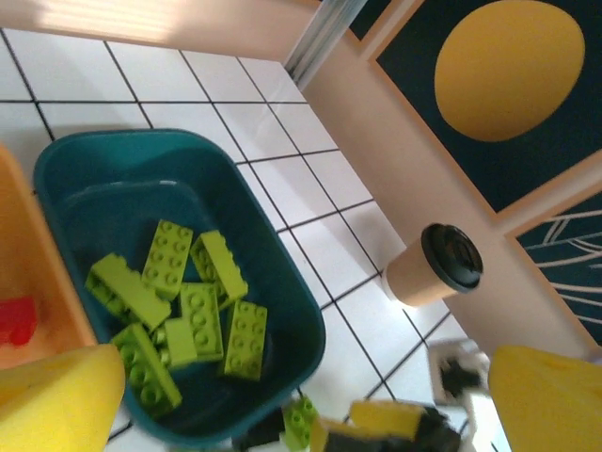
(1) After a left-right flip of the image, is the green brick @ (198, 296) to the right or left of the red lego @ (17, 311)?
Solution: left
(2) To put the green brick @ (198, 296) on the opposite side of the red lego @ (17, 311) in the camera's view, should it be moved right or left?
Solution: left
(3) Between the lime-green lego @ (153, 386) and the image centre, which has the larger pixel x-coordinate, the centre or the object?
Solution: the centre
